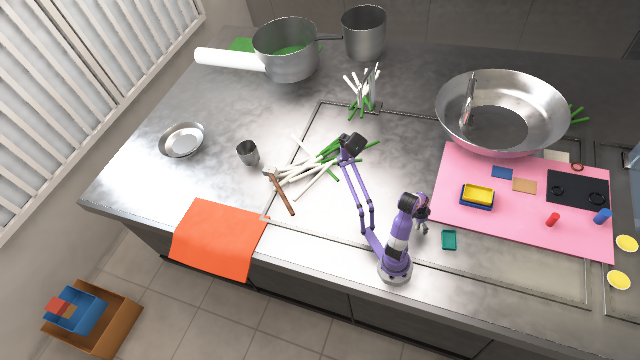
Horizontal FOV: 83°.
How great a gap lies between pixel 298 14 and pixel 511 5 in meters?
1.98

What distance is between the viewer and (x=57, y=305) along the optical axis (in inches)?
83.69

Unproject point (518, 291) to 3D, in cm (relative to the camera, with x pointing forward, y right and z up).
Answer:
(141.7, 77.4, -43.5)

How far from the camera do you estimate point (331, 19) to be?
12.051ft

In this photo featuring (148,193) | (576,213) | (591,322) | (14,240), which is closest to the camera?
(591,322)

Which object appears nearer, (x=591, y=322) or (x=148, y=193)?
(x=591, y=322)

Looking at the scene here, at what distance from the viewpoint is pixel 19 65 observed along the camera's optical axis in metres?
2.00

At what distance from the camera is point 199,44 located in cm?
332.9

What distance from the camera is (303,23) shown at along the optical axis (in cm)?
241.3

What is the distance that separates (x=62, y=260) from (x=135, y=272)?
1.534ft

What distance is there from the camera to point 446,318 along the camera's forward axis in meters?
1.41

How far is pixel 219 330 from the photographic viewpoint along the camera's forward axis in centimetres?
237.0

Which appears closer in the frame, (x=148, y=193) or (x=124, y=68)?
(x=148, y=193)

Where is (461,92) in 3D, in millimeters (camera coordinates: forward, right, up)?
(2020, 786, 486)

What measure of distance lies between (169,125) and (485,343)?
2.13 m

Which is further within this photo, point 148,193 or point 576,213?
point 148,193

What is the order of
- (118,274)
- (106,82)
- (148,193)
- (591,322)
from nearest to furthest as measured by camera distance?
(591,322) → (148,193) → (106,82) → (118,274)

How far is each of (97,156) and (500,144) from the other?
2.60 m

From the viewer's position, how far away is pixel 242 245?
1.69 m

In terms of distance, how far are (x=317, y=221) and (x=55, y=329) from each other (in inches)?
79.87

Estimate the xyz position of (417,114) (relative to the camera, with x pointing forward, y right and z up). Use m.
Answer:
(2.023, 0.543, 0.365)

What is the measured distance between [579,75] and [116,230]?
3.33 m

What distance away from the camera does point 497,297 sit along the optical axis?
4.663ft
